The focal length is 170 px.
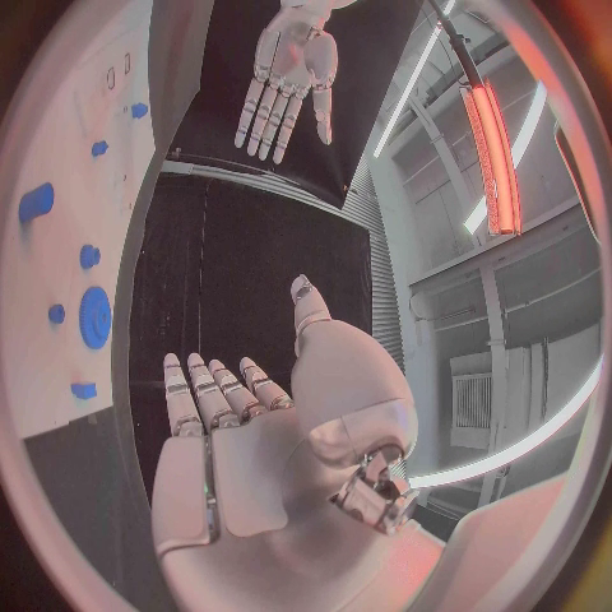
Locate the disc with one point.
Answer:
(94, 318)

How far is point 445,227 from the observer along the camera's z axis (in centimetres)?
184.1

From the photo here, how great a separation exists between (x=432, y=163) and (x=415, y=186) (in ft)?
1.335

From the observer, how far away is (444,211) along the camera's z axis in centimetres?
180.5

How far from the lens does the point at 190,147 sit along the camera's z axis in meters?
0.672

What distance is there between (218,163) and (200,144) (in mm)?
147

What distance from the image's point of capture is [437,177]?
5.681ft

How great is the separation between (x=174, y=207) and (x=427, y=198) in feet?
9.566

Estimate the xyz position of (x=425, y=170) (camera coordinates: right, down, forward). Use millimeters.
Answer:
(1819, -1586, 1825)

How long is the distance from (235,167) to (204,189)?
223 mm

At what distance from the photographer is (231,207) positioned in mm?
725

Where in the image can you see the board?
(64,191)

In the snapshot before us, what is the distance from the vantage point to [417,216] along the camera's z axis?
207.9cm

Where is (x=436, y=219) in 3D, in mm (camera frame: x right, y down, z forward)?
(1965, -993, 1912)

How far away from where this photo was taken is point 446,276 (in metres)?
1.455

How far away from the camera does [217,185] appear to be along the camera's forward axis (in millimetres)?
703
